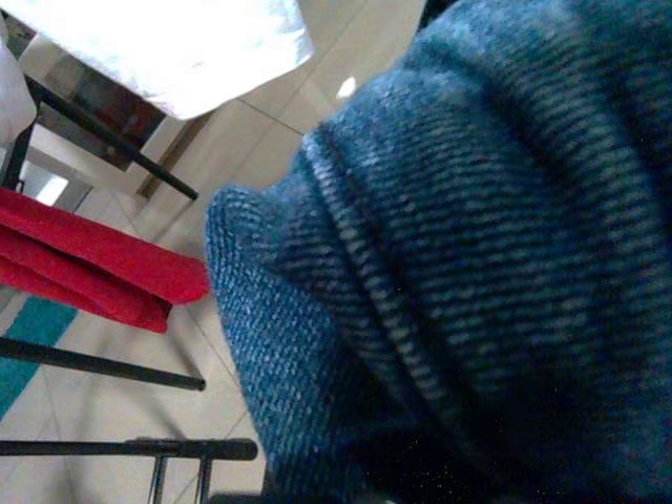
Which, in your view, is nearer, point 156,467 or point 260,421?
point 260,421

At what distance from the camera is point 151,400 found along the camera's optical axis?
99.8 cm

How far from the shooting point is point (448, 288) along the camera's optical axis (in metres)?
0.057

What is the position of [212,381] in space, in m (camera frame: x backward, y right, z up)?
(-0.922, -0.275, -0.285)

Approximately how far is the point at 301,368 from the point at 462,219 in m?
0.032

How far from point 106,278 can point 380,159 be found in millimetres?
414

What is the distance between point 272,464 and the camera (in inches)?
2.48

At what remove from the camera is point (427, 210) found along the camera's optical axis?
2.14 inches

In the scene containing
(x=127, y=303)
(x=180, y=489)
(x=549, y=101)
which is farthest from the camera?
(x=180, y=489)

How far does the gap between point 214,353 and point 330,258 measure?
95.6 cm

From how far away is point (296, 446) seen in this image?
2.43 inches

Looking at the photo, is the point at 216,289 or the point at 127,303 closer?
the point at 216,289

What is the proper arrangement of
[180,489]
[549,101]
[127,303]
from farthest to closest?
[180,489] → [127,303] → [549,101]

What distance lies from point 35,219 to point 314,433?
335 mm

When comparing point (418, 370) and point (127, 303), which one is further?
point (127, 303)

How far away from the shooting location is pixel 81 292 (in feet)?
1.307

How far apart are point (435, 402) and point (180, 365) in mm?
1038

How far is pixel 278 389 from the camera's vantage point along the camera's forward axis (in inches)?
2.48

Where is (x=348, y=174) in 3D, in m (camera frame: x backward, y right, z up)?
(-0.060, 0.001, 0.011)

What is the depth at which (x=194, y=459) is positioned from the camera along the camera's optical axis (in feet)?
2.907

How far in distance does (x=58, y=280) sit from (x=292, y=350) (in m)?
0.402

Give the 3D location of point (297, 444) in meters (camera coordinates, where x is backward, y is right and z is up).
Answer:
(-0.062, -0.006, -0.028)

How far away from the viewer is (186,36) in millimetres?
219
